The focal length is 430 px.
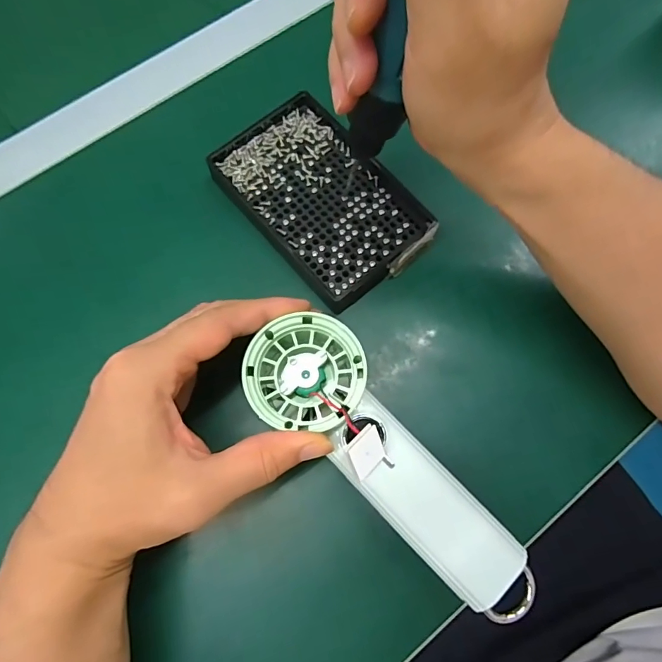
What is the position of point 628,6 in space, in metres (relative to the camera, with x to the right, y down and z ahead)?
(0.258, -0.280, 0.374)

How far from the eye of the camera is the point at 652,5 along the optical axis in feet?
1.20

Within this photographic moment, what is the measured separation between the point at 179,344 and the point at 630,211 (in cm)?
21.0

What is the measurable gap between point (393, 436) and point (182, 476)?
10.4 centimetres

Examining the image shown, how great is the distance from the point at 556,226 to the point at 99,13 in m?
1.33

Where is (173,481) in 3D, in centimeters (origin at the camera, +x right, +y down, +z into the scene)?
(-6.6, 6.3, 17.9)

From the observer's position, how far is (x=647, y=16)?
0.36 metres

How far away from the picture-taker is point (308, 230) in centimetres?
28.8

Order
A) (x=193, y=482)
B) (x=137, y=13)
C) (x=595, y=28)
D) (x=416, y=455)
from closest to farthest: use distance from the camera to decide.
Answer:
(x=193, y=482), (x=416, y=455), (x=595, y=28), (x=137, y=13)

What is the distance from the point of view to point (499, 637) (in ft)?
1.10

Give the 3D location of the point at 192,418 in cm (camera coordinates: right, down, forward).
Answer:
(-9.5, 6.0, 29.4)

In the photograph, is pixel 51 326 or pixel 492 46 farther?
pixel 51 326

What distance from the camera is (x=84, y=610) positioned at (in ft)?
0.59

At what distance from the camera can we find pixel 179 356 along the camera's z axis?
7.58 inches

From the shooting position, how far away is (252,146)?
0.995ft

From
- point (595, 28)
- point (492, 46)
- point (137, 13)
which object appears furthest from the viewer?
point (137, 13)

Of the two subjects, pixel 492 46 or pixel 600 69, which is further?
pixel 600 69

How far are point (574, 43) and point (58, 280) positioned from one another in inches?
19.24

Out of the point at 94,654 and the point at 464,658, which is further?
the point at 464,658

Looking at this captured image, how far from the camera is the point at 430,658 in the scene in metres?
0.34

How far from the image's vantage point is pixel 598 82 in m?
0.37

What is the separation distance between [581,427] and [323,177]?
238mm

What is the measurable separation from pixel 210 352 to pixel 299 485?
0.356 ft
